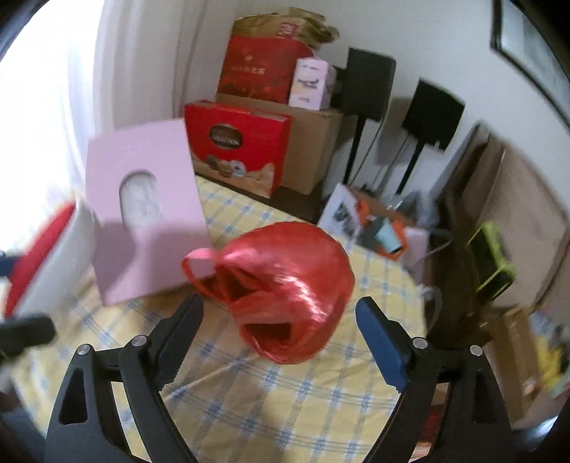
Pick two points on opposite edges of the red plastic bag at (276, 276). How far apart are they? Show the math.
Actual size ≈ 8.9 cm
Opposite edges: (239, 236), (332, 335)
Size in pixels = sqrt((332 - 239)^2 + (335 - 236)^2) = 136 px
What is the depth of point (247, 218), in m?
0.285
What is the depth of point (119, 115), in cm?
34.2
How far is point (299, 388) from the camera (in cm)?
14.5
